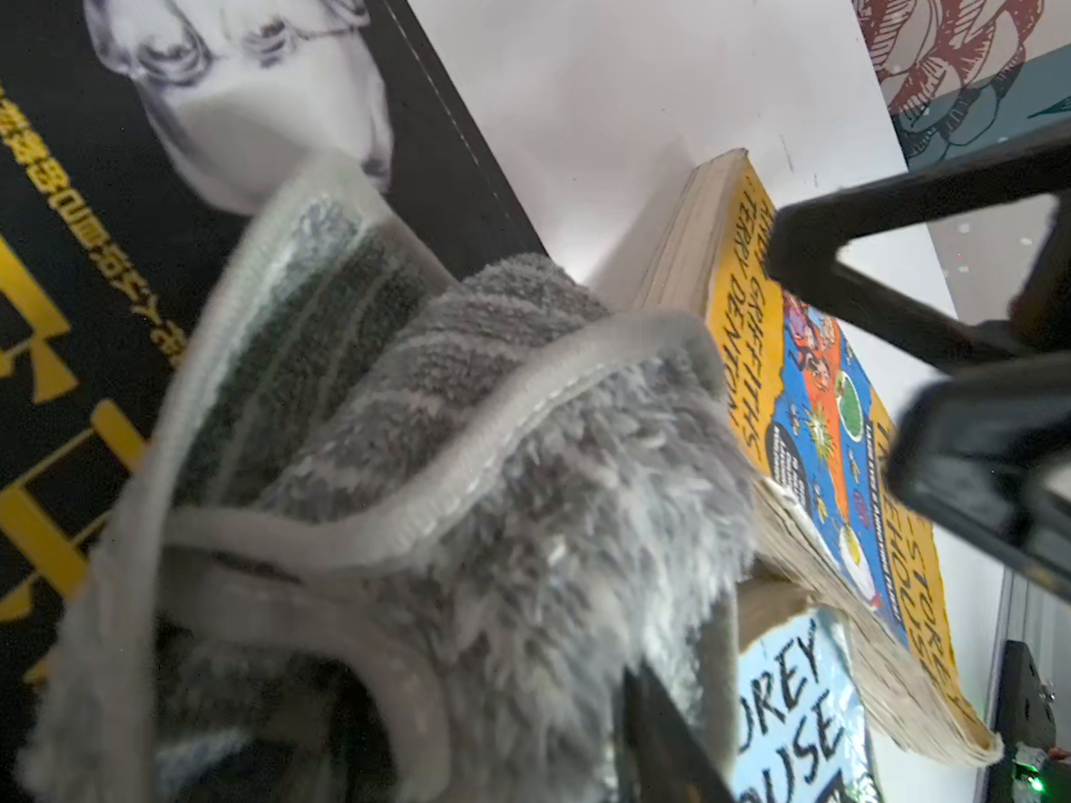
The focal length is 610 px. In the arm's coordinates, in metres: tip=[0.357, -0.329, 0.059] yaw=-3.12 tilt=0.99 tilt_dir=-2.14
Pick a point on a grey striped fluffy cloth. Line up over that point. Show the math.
Grey striped fluffy cloth: pixel (473, 531)
Spot straight below the gripper: (376, 648)
Error right in the picture ≈ -0.019 m, ignoring height (the point only appears right of the landing spot because of the viewpoint)
Error up in the picture ≈ 0.020 m
Picture right, in the arm's axes = (cos(yaw), sin(yaw)) = (cos(-3.12), sin(-3.12)) = (-1.000, -0.022)
Picture up, in the arm's axes = (-sin(yaw), cos(yaw)) = (0.022, -1.000)
Move = error right * picture right + error up * picture up = -0.019 * (-1.000, -0.022) + 0.020 * (0.022, -1.000) = (0.019, -0.020) m
Goal = tip + move = (0.357, -0.329) + (0.019, -0.020) = (0.376, -0.349) m
Distance to move = sqrt(0.019^2 + (-0.020)^2) = 0.028 m
Already lined up (within 0.02 m)? 0.028 >= 0.02, so no
